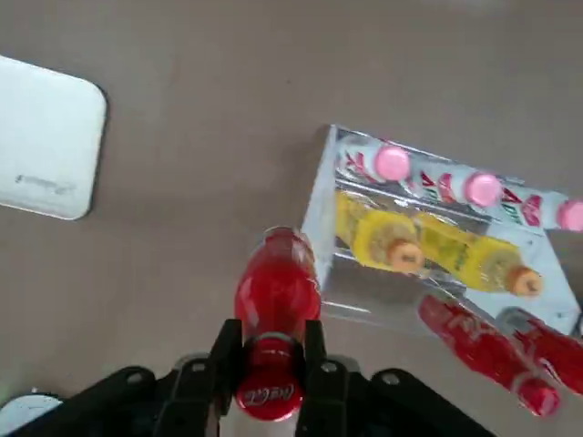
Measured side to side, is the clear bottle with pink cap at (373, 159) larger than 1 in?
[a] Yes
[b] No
a

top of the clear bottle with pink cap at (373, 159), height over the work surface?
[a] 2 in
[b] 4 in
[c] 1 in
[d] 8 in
d

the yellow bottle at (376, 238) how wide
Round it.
2 in

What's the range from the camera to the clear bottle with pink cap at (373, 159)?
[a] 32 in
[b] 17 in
b

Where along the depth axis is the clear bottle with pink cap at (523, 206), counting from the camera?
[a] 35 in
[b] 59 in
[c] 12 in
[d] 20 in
d

